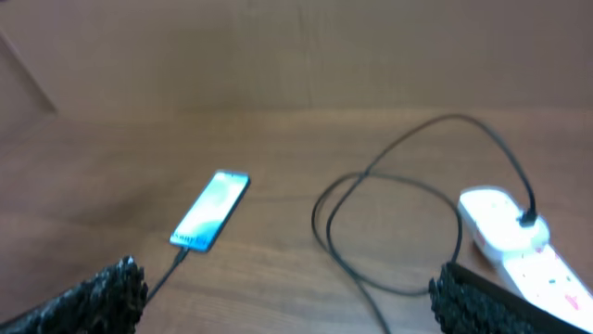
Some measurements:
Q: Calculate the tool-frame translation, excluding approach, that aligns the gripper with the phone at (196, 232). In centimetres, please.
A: The alignment correction needed for the phone at (196, 232) in the tool frame is 15.5cm left and 22.1cm down.
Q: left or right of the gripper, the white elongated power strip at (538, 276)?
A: Right, as far as I can tell.
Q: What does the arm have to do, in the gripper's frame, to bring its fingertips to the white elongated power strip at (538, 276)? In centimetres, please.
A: It's 26.3cm right, 17.1cm down and 17.3cm forward in the gripper's frame.
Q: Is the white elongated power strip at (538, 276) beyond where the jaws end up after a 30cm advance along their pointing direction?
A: No
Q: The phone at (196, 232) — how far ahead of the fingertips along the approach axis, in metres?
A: 0.314m from the fingertips.
